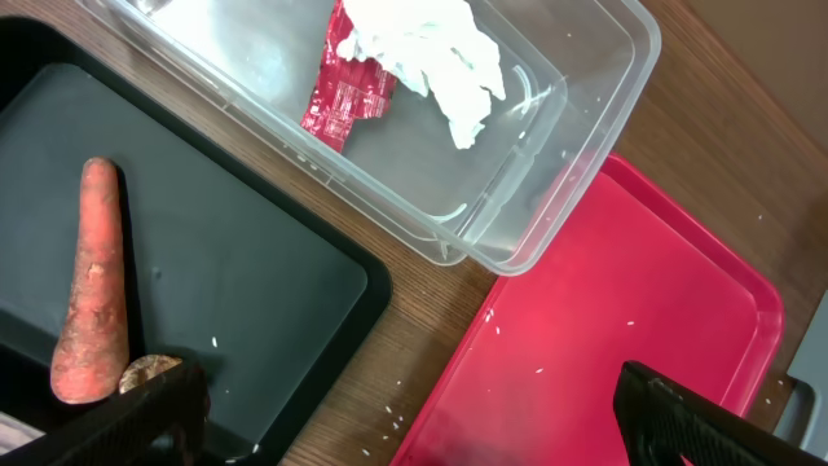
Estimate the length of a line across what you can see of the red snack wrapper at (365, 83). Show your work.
Actual size ~ 5.0 cm
Edge pixels: (319, 70), (392, 91)
Size in pixels = sqrt((392 - 319)**2 + (91 - 70)**2) = 76 px
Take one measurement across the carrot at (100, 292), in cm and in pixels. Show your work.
Actual size ~ 12.7 cm
Edge pixels: (83, 401), (117, 188)
Size in pixels = sqrt((117 - 83)**2 + (401 - 188)**2) = 216 px
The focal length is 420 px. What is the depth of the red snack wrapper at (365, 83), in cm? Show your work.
Depth = focal length * actual size / size in pixels = 420 * 5.0 / 76 = 27.6 cm
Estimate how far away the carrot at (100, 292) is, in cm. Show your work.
Depth = focal length * actual size / size in pixels = 420 * 12.7 / 216 = 24.7 cm
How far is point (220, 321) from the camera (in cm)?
28.9
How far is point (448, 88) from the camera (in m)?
0.298
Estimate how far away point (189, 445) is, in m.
0.087
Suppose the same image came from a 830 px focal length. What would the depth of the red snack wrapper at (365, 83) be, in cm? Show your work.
Depth = focal length * actual size / size in pixels = 830 * 5.0 / 76 = 54.6 cm
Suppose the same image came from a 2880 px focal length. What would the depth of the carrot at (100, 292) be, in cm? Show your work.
Depth = focal length * actual size / size in pixels = 2880 * 12.7 / 216 = 169.3 cm
